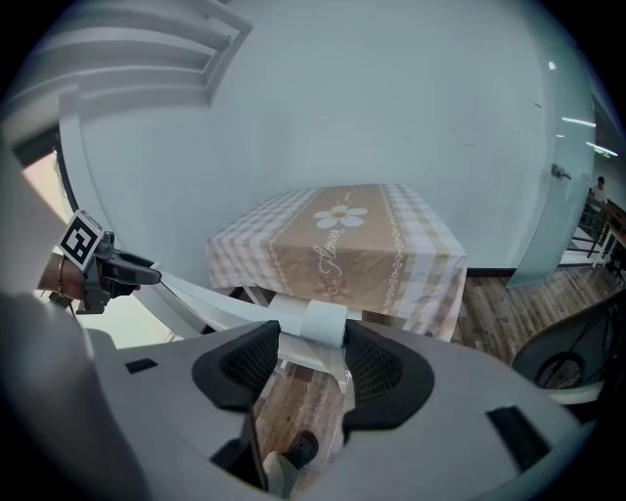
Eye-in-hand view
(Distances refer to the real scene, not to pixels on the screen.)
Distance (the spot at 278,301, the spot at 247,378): 59.5 cm
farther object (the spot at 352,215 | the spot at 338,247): The spot at 352,215
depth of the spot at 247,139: 84.2 cm
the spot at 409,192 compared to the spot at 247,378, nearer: The spot at 247,378
